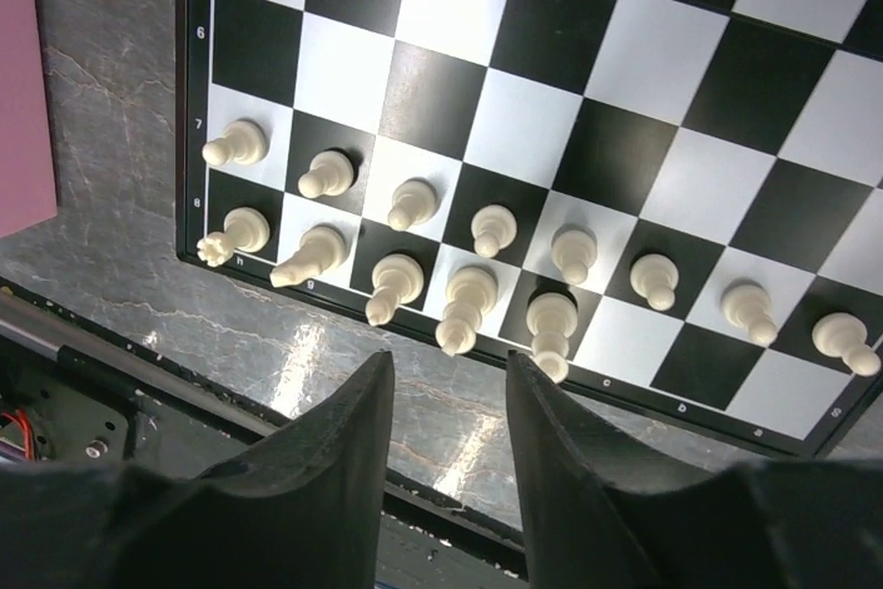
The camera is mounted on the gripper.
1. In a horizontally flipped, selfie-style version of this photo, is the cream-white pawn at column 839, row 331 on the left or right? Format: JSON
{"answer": "left"}
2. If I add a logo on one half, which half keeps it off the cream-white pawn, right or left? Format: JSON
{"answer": "left"}
